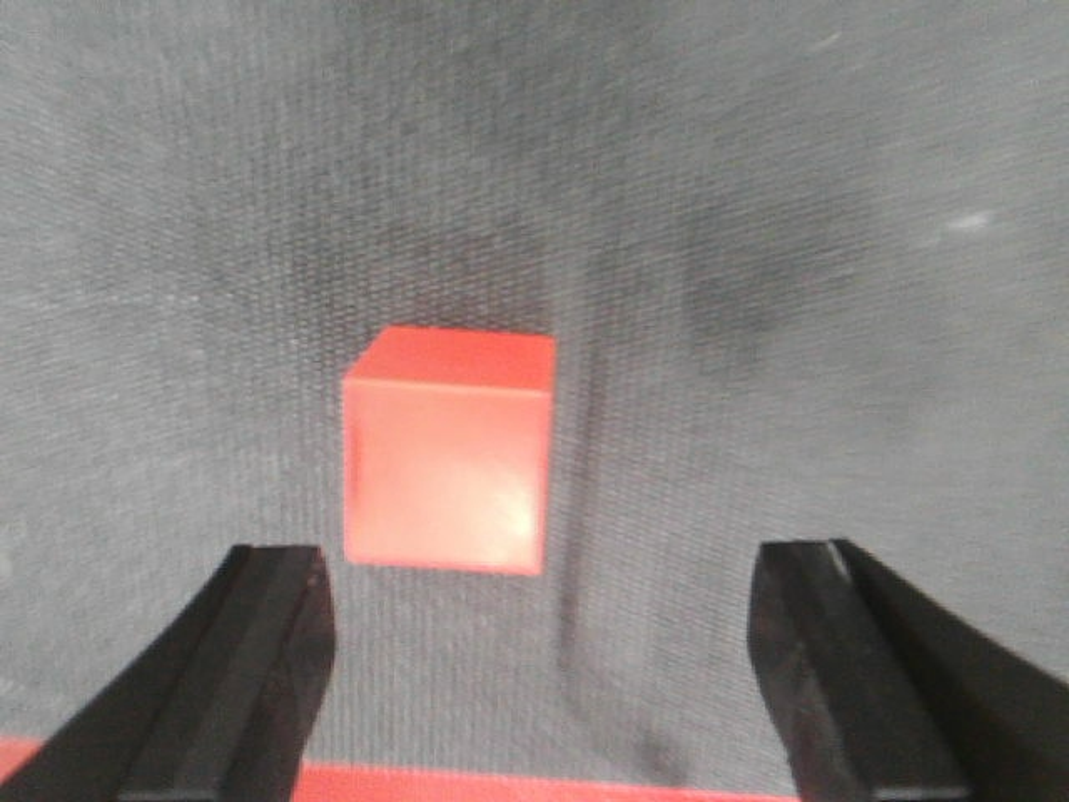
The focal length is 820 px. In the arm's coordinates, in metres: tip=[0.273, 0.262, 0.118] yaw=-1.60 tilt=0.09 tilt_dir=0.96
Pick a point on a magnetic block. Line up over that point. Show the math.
Magnetic block: pixel (446, 408)
Where the gripper would land: (539, 535)
Offset right in the image ≈ -0.015 m
Offset up in the image ≈ 0.021 m
Image right, in the arm's axes = (cos(yaw), sin(yaw)) = (cos(-1.60), sin(-1.60)) = (-0.029, -1.000)
Image up, in the arm's axes = (-sin(yaw), cos(yaw)) = (1.000, -0.029)
Move = offset right × image right + offset up × image up = -0.015 × (-0.029, -1.000) + 0.021 × (1.000, -0.029) = (0.021, 0.014) m
Goal = tip + move = (0.273, 0.262) + (0.021, 0.014) = (0.294, 0.276) m
Length of the move = √(0.021² + 0.014²) = 0.025 m
Already lined up (within 0.02 m)? 0.025 ≥ 0.02, so no
